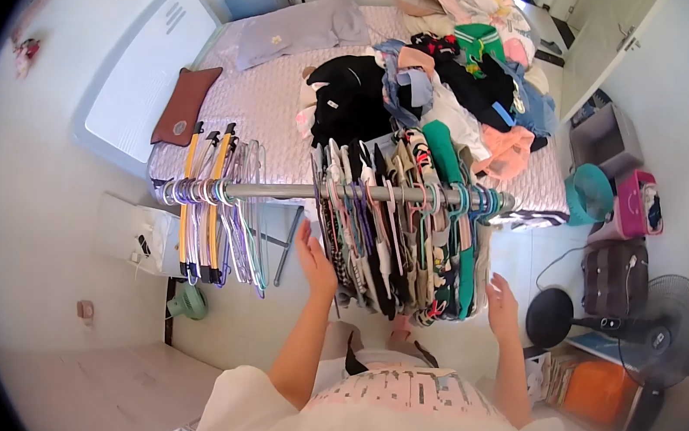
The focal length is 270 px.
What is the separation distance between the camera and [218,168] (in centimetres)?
58.5

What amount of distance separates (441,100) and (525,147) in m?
0.377

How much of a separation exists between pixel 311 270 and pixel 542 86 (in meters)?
1.243

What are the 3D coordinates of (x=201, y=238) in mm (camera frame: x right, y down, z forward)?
(-325, 50, 539)

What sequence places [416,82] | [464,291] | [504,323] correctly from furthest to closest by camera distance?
1. [416,82]
2. [464,291]
3. [504,323]

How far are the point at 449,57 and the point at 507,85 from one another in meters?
0.249

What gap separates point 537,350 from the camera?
977 millimetres

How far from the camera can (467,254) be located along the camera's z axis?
48.2 centimetres

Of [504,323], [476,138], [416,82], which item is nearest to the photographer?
[504,323]

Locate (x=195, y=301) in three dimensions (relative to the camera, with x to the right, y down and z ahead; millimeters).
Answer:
(-771, 433, 1165)

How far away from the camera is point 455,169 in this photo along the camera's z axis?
0.493 metres

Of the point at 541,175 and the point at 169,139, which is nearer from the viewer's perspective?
the point at 541,175

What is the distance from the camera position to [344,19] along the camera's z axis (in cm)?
107.0

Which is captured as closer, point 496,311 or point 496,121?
point 496,311

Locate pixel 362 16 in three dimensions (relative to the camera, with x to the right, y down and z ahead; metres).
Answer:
(0.062, -1.034, 1.103)

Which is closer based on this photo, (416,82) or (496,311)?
(496,311)

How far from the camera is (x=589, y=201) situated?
3.400 feet

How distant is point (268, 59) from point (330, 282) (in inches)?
44.98

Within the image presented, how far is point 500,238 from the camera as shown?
1276mm

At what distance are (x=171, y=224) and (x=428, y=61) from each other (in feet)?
4.321

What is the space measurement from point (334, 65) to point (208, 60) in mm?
913

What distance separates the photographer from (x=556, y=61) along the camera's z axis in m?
1.341

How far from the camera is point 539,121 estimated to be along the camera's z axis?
0.838 metres
